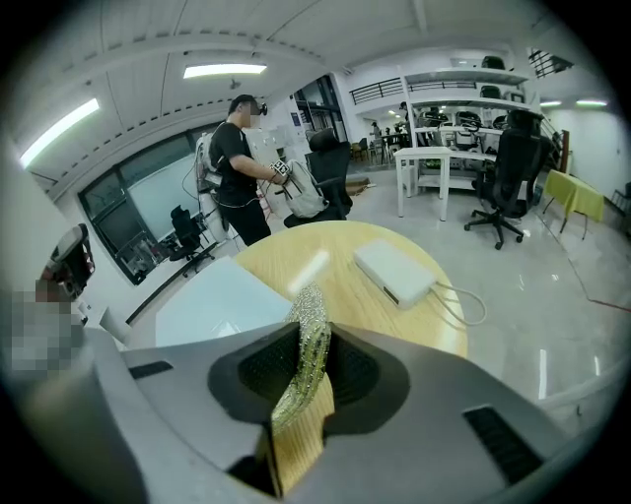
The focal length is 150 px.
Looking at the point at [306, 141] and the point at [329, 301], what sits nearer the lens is the point at [329, 301].
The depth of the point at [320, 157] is 139 cm.
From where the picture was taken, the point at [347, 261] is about 32 cm away.
